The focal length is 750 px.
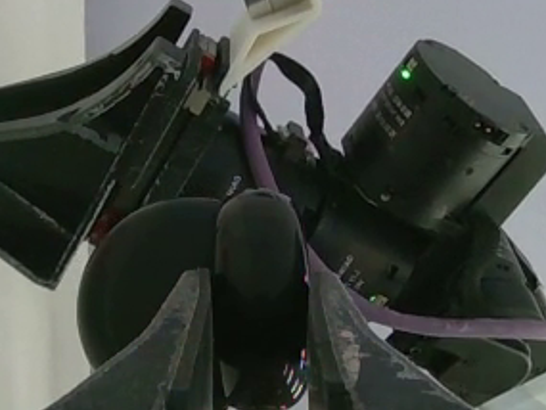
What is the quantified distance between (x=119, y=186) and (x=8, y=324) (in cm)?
24.4

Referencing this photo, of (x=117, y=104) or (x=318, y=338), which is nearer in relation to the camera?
(x=318, y=338)

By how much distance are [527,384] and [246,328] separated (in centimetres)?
24.0

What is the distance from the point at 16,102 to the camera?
32.3 cm

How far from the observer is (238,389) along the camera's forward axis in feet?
0.488

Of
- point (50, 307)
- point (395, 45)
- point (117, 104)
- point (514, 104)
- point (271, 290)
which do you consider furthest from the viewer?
point (395, 45)

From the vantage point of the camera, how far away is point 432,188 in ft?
0.931

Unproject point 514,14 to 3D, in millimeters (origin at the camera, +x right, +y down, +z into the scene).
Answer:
(259, -205, 795)

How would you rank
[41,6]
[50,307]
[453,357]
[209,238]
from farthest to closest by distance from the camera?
[50,307]
[41,6]
[453,357]
[209,238]

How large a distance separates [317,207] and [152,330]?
0.641 feet

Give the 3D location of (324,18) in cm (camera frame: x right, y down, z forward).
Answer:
(5.5, -19.8, 78.9)

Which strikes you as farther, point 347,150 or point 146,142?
point 347,150

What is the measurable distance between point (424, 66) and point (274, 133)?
0.067 m

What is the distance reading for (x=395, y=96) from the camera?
0.279 meters

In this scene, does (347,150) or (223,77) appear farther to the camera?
(347,150)

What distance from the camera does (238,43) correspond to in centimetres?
27.7

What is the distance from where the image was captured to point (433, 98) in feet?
0.881

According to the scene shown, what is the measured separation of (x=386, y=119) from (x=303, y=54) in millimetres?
527

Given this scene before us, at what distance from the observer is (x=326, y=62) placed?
0.796 m

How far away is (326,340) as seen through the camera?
104 mm

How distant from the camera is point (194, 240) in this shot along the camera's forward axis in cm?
16.8

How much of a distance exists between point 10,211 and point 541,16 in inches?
26.66

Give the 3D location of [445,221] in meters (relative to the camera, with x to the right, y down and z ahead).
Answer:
(0.068, 0.006, 0.297)
